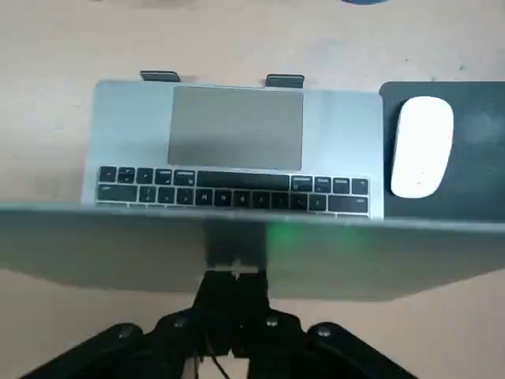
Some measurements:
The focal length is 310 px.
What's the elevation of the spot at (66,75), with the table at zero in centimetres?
Approximately 0.0 cm

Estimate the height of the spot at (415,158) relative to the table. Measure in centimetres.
Approximately 2.5 cm

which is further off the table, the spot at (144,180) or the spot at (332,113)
The spot at (144,180)

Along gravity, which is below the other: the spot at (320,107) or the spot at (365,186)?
The spot at (320,107)

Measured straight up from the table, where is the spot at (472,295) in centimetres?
Approximately 0.0 cm

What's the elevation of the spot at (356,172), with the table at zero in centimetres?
Approximately 5.4 cm

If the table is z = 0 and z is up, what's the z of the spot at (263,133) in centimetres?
Approximately 4.5 cm

